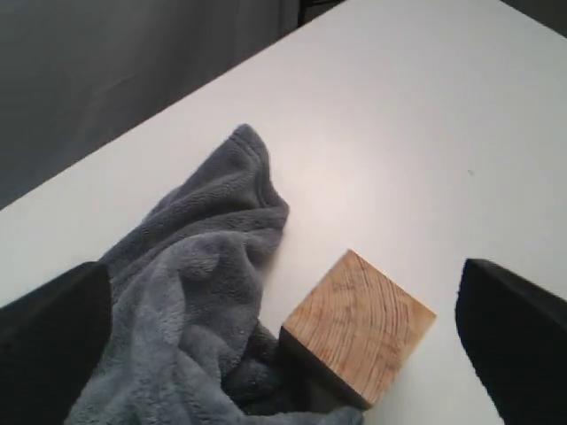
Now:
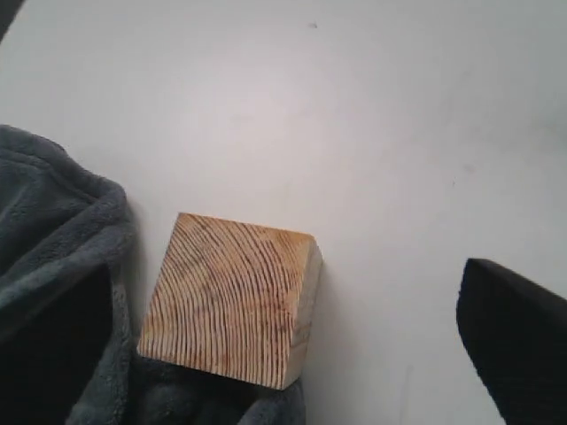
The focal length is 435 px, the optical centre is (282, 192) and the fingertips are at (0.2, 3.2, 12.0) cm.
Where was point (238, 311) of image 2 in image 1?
[364, 338]
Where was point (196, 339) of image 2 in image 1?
[327, 339]
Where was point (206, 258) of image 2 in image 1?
[356, 290]
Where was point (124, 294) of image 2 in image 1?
[261, 279]
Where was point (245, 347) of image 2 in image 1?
[360, 365]
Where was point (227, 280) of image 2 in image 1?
[364, 312]
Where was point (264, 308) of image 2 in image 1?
[383, 346]
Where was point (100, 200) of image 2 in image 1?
[276, 208]
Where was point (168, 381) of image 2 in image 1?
[263, 361]
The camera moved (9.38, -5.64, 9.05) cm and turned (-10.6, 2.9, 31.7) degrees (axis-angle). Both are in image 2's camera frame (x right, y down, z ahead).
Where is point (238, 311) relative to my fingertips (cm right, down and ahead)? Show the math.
In image 1: (364, 338)
Lens distortion: small
Without the rotation = (364, 338) rotated by (10.6, -2.9, -31.7) degrees = (380, 200)
Shift in x = 380 - 238 = 142 px
Pixels from centre = 380 - 282 = 98 px
Depth = (focal length × move right - pixels from centre × move ahead) / shift = (435 × 9.38 - 98 × 9.05) / 142 = (4080.3 - 886.9) / 142 = 3193.4 / 142 = 22.5 cm
Right of the camera = (x - centre x) × depth / focal length = (238 - 282) × 22.5 / 435 = -2.3 cm
Down from the camera = (y - centre y) × depth / focal length = (311 - 192) × 22.5 / 435 = 6.2 cm
From the fingertips = (right, down, depth) - fingertips = (-2.3, 6.2, 22.5) - (0.2, 3.2, 12.0) = (-2.5, 3.0, 10.5) cm
Between the fingers? no
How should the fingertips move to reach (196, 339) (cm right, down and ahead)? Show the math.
In image 1: (327, 339)
Lens distortion: small
Without the rotation = (327, 339) rotated by (10.6, -2.9, -31.7) degrees = (351, 220)
Shift in x = 351 - 196 = 155 px
Pixels from centre = 351 - 282 = 69 px
Depth = (focal length × move right - pixels from centre × move ahead) / shift = (435 × 9.38 - 69 × 9.05) / 155 = (4080.3 - 624.45) / 155 = 3455.85 / 155 = 22.3 cm
Right of the camera = (x - centre x) × depth / focal length = (196 - 282) × 22.3 / 435 = -4.4 cm
Down from the camera = (y - centre y) × depth / focal length = (339 - 192) × 22.3 / 435 = 7.5 cm
From the fingertips = (right, down, depth) - fingertips = (-4.4, 7.5, 22.3) - (0.2, 3.2, 12.0) = (-4.6, 4.3, 10.3) cm
Between the fingers? no
